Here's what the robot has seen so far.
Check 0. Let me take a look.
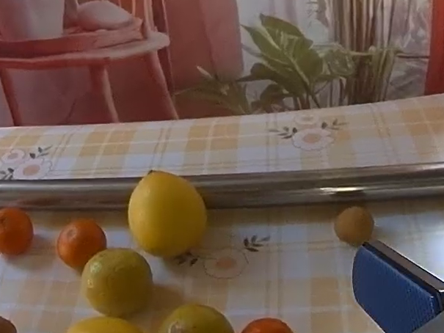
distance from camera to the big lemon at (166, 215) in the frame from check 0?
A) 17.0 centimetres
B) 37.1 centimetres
B

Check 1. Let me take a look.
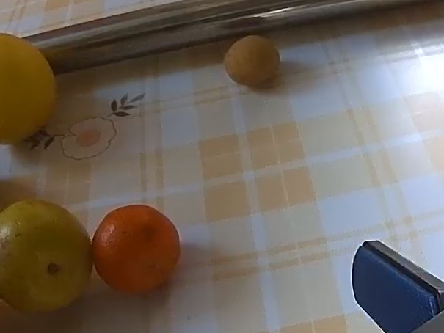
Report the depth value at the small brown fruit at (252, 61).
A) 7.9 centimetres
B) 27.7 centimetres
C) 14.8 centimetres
B

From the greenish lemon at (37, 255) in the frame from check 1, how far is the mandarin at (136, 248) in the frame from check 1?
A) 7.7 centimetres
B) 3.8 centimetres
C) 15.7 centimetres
B

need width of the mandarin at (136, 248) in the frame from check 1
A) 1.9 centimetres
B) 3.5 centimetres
B

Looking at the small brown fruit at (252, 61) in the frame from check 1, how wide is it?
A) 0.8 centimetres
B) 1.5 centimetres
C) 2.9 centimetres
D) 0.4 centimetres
C

